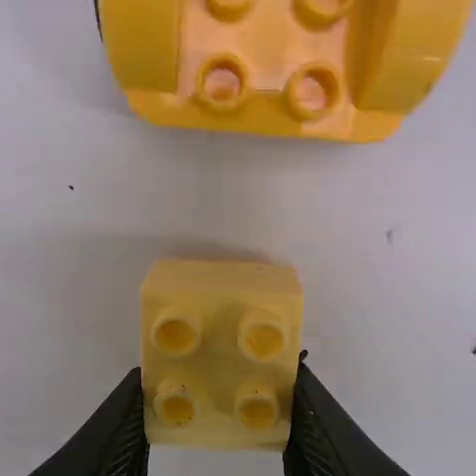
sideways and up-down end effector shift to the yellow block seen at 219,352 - Right: 0.0 cm, then up: 1.8 cm
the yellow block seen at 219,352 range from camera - 7.9 cm
